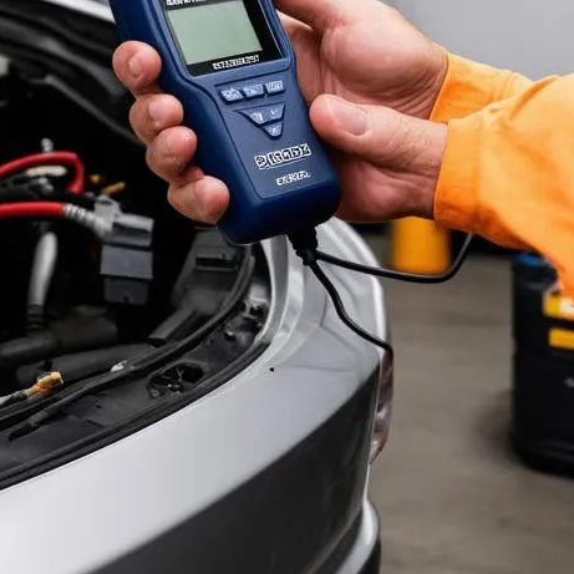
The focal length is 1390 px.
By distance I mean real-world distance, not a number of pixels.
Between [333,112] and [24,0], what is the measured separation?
1.55 meters

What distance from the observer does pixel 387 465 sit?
3155 mm

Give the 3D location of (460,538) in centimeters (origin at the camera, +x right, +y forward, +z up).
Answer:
(35, 284, -51)

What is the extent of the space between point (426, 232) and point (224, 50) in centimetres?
319

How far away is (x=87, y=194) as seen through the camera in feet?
6.18

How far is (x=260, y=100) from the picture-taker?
115cm

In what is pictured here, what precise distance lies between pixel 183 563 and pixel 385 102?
1.50ft

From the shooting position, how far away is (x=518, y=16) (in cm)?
481

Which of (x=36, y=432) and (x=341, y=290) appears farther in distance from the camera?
(x=341, y=290)

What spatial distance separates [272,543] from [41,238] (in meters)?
0.63

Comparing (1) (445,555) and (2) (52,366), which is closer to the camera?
(2) (52,366)

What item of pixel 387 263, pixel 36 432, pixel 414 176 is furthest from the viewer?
pixel 387 263

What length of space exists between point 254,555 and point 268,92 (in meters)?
0.45

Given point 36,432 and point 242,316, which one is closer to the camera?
point 36,432

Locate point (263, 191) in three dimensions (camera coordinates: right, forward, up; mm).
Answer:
(-19, 1107, 77)

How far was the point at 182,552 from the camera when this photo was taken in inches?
47.7

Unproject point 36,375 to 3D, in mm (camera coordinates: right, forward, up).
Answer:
(-277, 1535, -97)

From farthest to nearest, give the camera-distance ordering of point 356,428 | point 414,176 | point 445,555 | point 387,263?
1. point 387,263
2. point 445,555
3. point 356,428
4. point 414,176

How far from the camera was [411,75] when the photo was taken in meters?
1.26

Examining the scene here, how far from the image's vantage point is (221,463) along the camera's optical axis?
1.27 meters

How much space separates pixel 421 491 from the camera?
3.03m

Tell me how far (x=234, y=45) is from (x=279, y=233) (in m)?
0.18

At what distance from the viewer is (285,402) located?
4.54 ft
